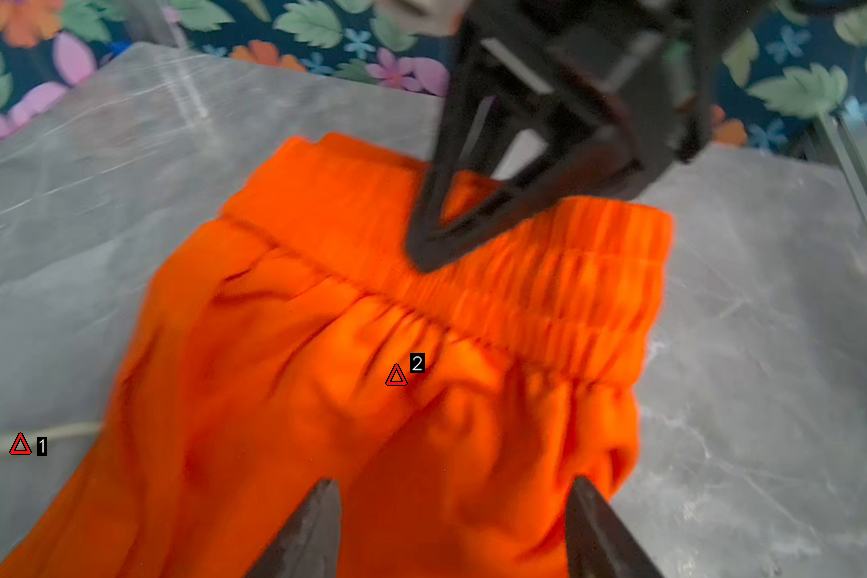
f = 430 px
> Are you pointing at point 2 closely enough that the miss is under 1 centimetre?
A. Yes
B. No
B.
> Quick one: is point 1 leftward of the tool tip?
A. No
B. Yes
B.
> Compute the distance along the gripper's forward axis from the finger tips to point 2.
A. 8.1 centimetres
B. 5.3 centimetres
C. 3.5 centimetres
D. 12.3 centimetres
B.
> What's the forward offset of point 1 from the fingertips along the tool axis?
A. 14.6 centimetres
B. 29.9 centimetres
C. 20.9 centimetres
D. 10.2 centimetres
D.
